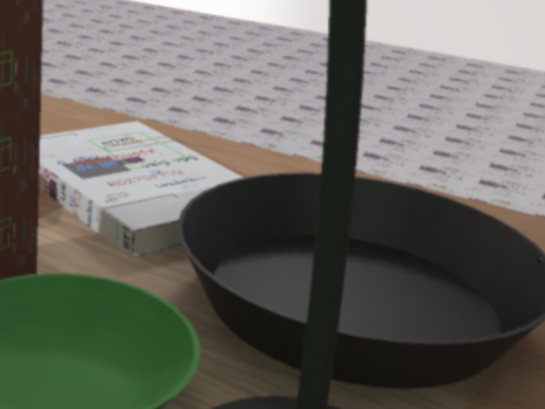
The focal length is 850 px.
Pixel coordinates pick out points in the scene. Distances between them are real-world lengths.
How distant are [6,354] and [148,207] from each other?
0.634ft

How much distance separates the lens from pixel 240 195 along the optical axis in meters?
0.641

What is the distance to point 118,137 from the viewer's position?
0.767 metres

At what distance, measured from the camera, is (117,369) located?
470 mm

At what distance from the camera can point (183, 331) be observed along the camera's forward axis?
472 mm

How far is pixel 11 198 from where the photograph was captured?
50.5 centimetres

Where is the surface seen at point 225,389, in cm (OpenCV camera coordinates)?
(-2.6, 10.1, 47.6)

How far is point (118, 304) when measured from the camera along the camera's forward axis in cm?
50.1

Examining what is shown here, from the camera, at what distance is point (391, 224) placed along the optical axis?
66.9 cm

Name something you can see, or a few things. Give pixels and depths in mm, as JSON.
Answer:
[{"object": "bowl", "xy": [59, 354], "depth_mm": 475}, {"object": "pan", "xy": [397, 276], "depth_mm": 621}, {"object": "book", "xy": [126, 181], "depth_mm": 674}]

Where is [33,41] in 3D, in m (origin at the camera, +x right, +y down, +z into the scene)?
(-0.139, -0.095, 0.482)

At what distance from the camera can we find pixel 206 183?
2.268 feet
